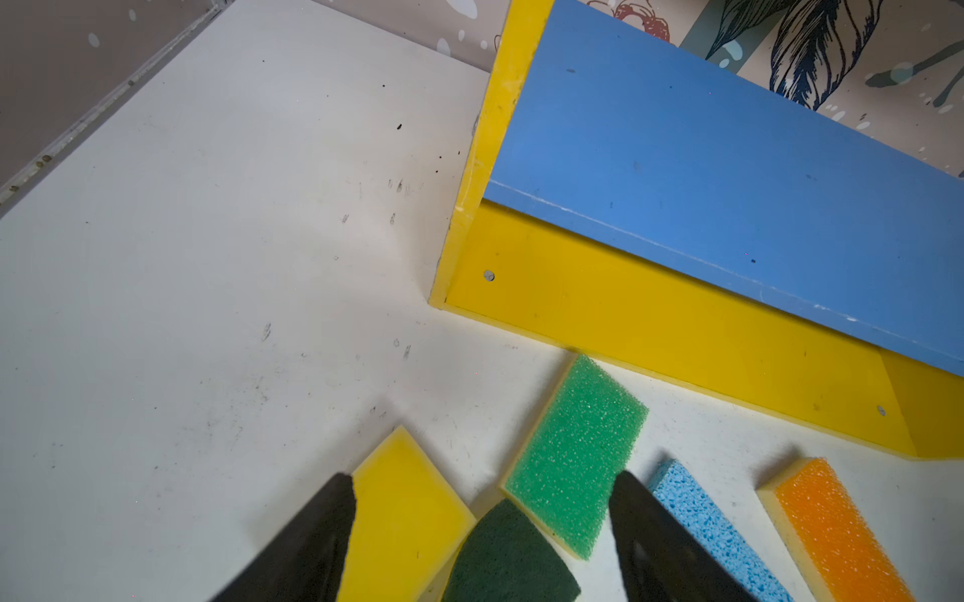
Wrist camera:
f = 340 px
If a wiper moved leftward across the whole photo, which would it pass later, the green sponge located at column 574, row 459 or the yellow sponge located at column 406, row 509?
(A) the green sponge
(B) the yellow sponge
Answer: (B) the yellow sponge
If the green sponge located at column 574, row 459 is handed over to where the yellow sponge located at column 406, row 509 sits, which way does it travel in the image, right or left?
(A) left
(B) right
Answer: (A) left
